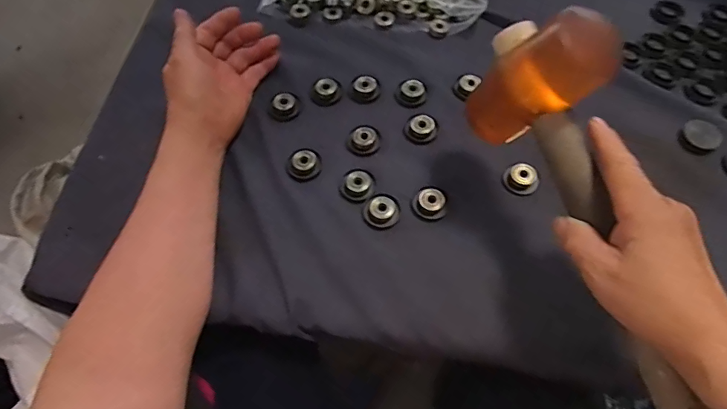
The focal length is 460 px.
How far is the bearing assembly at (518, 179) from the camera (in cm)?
41.0
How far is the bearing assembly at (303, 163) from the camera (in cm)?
42.6
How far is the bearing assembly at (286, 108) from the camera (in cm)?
45.7
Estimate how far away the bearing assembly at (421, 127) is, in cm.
44.3
